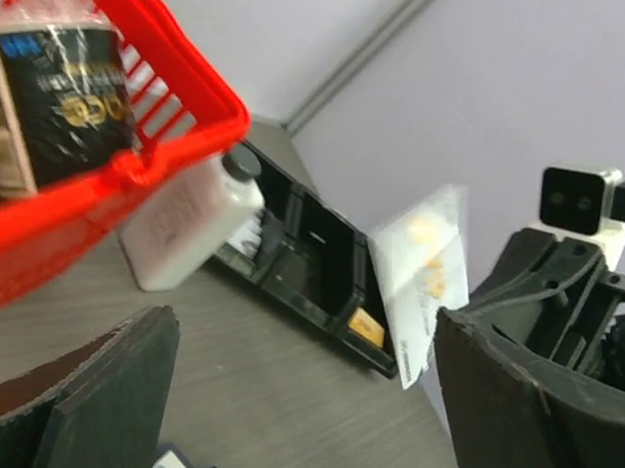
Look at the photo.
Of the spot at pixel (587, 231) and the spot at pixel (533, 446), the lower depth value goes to the spot at pixel (533, 446).
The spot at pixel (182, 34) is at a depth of 38.0 centimeters.
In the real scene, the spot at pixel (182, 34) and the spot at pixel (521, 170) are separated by 56.0 centimeters, point to point.
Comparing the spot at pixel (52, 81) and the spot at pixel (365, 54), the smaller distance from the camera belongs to the spot at pixel (52, 81).
